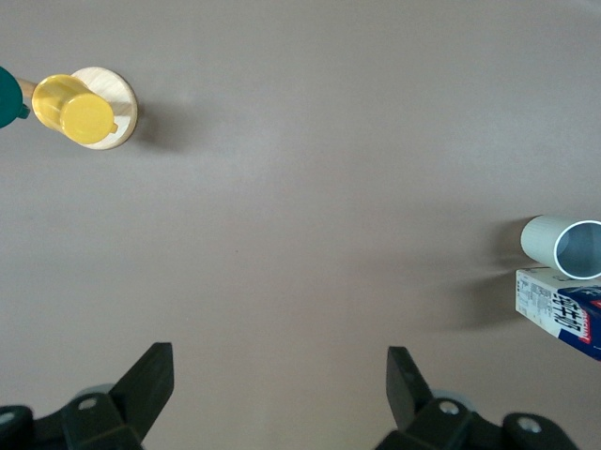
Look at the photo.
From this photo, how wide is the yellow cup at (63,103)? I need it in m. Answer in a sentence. The yellow cup at (63,103) has a width of 0.067 m.
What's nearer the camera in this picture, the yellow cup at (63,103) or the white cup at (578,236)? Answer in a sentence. Looking at the yellow cup at (63,103) and the white cup at (578,236), the camera sits closer to the yellow cup.
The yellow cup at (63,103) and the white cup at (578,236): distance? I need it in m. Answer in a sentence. distance from the yellow cup at (63,103) to the white cup at (578,236) is roughly 0.742 m
